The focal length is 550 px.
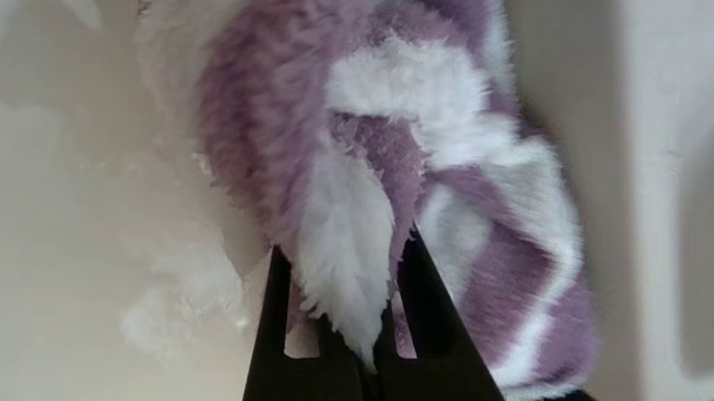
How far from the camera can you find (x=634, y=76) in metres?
0.15

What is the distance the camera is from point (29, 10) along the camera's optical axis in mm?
140

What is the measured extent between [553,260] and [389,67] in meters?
0.09

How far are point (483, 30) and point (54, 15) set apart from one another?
11.9cm

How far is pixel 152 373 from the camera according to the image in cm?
19.8

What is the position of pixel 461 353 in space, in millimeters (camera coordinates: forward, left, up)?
(85, -16, -23)

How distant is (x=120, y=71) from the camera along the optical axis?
6.02 inches

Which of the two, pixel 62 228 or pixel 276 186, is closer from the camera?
pixel 276 186

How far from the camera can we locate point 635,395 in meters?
0.21

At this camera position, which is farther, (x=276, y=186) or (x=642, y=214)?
(x=642, y=214)

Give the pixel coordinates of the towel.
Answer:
[341,159]

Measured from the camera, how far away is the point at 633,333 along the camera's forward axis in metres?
0.20

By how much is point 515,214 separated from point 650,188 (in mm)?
38

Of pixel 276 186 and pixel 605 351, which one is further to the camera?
pixel 605 351

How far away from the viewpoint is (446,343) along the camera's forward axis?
89mm

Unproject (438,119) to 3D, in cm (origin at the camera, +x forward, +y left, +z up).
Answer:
(14.6, -2.0, 2.1)

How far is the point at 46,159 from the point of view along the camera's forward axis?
156 mm

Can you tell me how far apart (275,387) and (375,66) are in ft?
0.23
